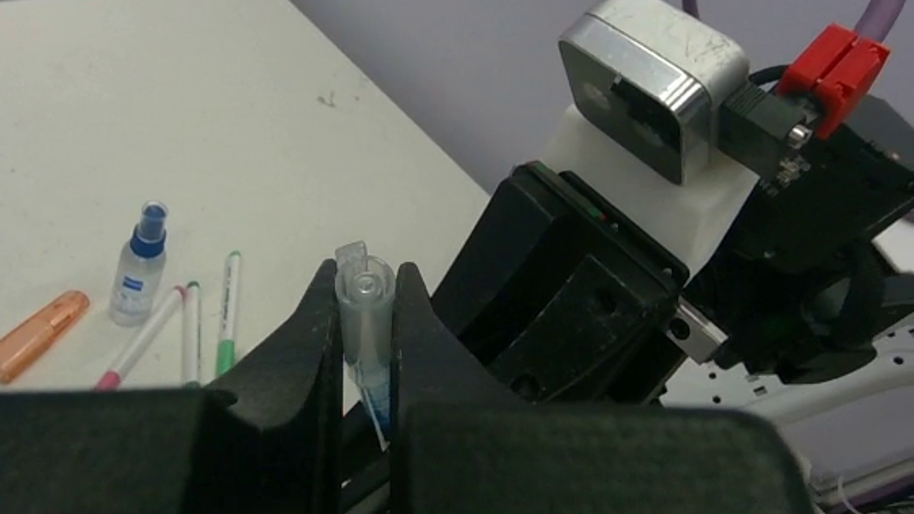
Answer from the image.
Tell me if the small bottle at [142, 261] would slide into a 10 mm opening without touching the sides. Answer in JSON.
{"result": false}
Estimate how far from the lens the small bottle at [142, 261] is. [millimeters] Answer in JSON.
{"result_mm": 447}
